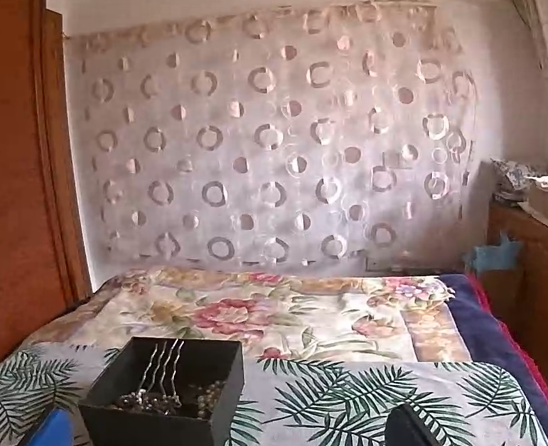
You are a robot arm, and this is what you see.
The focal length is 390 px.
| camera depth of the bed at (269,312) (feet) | 4.1 |
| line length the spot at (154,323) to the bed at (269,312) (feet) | 1.3 |
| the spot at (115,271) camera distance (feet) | 7.8 |
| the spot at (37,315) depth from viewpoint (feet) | 3.8 |
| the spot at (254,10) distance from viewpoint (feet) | 6.6 |
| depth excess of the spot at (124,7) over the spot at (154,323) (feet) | 2.9 |
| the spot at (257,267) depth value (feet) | 7.5 |
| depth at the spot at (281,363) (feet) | 1.4 |
